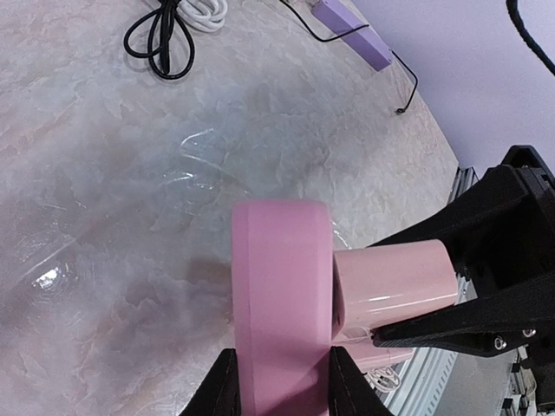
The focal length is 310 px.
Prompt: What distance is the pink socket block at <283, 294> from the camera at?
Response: 3 inches

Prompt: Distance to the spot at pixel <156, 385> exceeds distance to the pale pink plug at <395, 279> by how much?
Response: 3 inches

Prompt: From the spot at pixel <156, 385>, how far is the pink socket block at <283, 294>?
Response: 6 inches

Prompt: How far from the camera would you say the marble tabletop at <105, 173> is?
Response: 8 inches

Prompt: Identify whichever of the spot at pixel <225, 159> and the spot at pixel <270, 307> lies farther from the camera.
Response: the spot at pixel <225, 159>

